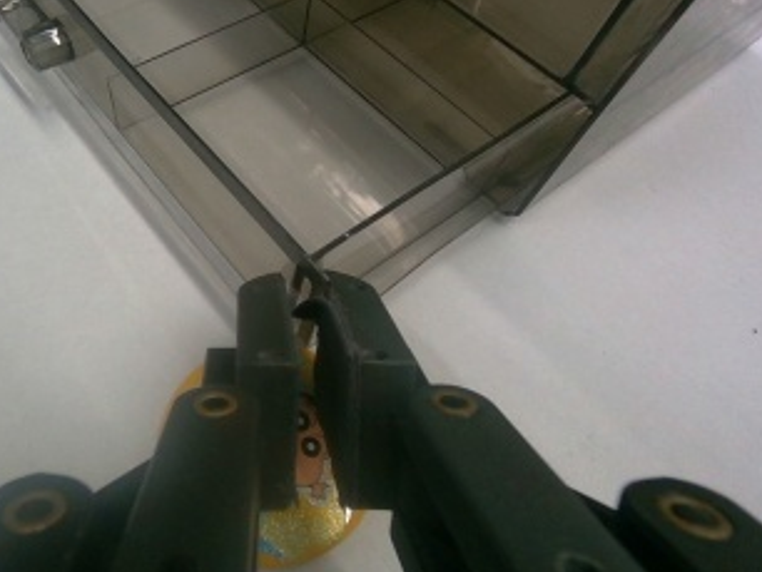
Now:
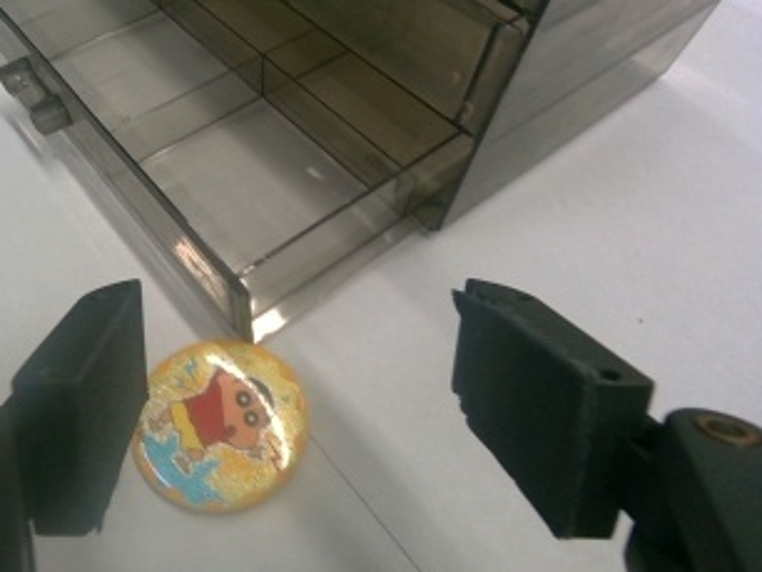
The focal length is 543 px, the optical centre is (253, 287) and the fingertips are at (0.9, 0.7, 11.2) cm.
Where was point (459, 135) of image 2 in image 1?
[568, 97]
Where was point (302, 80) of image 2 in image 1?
[362, 23]
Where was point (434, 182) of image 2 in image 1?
[524, 156]
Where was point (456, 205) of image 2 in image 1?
[547, 184]
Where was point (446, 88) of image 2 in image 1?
[561, 36]
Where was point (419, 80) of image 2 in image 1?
[520, 27]
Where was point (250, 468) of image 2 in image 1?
[311, 512]
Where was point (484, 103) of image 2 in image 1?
[623, 53]
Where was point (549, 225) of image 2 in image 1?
[639, 213]
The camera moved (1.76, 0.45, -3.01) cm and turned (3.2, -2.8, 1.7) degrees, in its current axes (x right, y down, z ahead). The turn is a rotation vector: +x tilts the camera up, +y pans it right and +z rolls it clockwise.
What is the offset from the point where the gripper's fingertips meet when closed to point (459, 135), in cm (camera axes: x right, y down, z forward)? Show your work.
Same point in image 1: (568, 97)
Lens distortion: small
Corrected for the turn = (568, 97) rotated by (-3.2, 2.8, -1.7) degrees = (593, 116)
Shift in x = 593 - 459 = 134 px
Pixels from centre = 593 - 253 = 340 px
Depth = (focal length * move right - pixels from centre * move ahead) / shift = (543 * 1.76 - 340 * (-3.01)) / 134 = (955.68 - (-1023.4)) / 134 = 1979.08 / 134 = 14.8 cm
Right of the camera = (x - centre x) * depth / focal length = (459 - 253) * 14.8 / 543 = 5.6 cm
Down from the camera = (y - centre y) * depth / focal length = (135 - 287) * 14.8 / 543 = -4.1 cm
Offset = (right, down, depth) - fingertips = (5.6, -4.1, 14.8) - (0.9, 0.7, 11.2) = (4.7, -4.8, 3.6) cm
Between the fingers? no
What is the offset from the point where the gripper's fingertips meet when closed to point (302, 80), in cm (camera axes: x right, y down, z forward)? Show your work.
Same point in image 1: (362, 23)
Lens distortion: small
Corrected for the turn = (362, 23) rotated by (-3.2, 2.8, -1.7) degrees = (379, 54)
Shift in x = 379 - 302 = 77 px
Pixels from centre = 379 - 253 = 126 px
Depth = (focal length * move right - pixels from centre * move ahead) / shift = (543 * 1.76 - 126 * (-3.01)) / 77 = (955.68 - (-379.26)) / 77 = 1334.94 / 77 = 17.3 cm
Right of the camera = (x - centre x) * depth / focal length = (302 - 253) * 17.3 / 543 = 1.6 cm
Down from the camera = (y - centre y) * depth / focal length = (80 - 287) * 17.3 / 543 = -6.6 cm
Offset = (right, down, depth) - fingertips = (1.6, -6.6, 17.3) - (0.9, 0.7, 11.2) = (0.7, -7.3, 6.1) cm
Between the fingers? no
